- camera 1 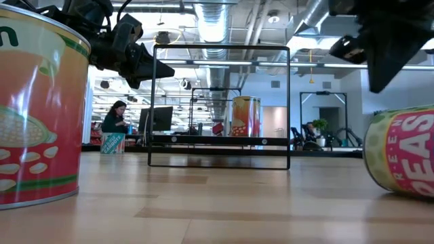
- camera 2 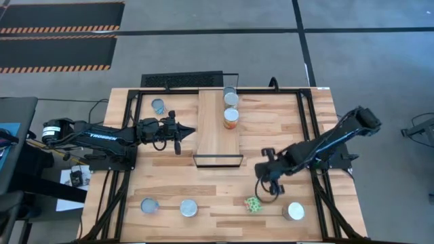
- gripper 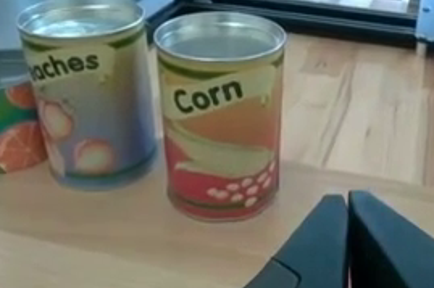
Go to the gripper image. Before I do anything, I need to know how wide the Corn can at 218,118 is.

6.1 cm

